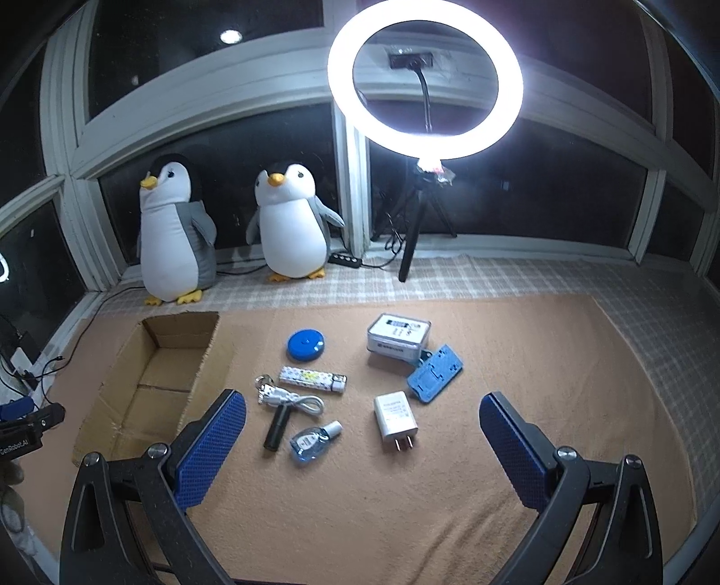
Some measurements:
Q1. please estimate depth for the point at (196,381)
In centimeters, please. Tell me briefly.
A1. I'd estimate 24.9cm.

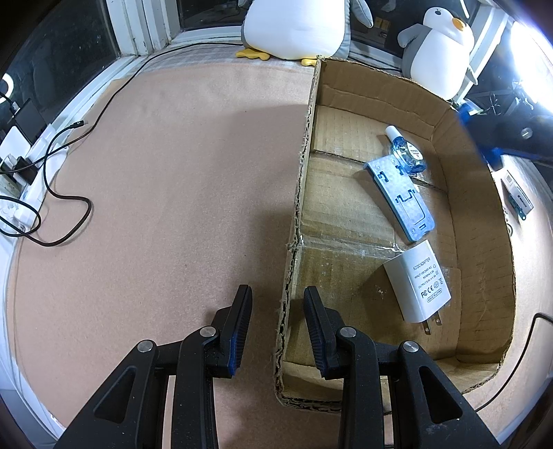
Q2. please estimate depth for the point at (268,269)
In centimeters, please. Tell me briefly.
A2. I'd estimate 13.9cm.

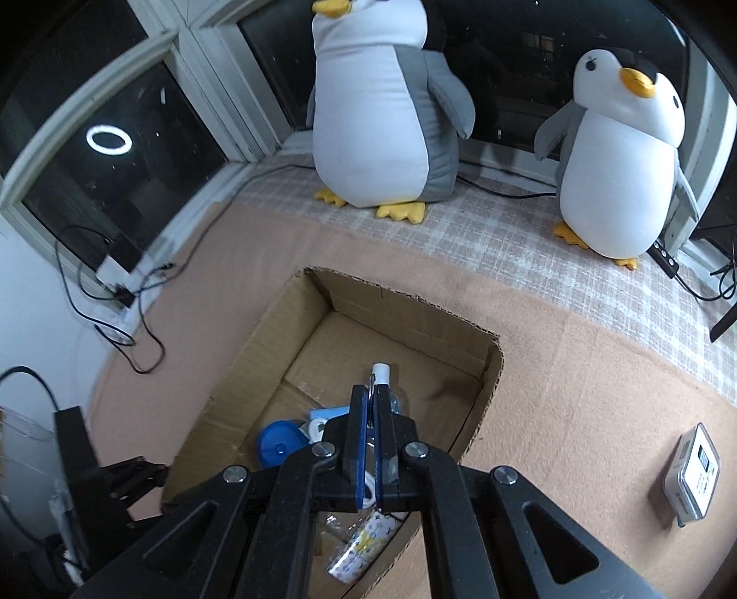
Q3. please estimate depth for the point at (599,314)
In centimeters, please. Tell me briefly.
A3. I'd estimate 19.9cm.

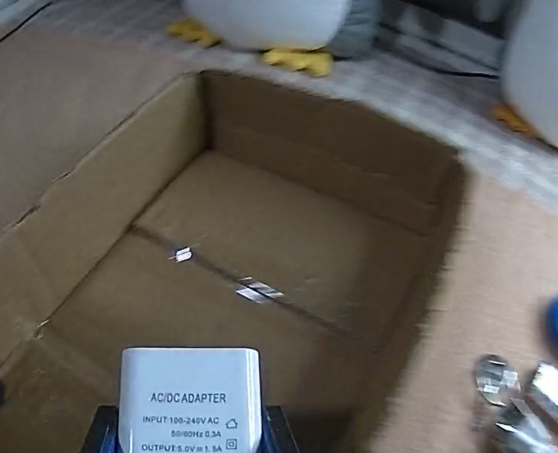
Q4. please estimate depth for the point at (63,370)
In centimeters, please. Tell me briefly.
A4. I'd estimate 19.8cm.

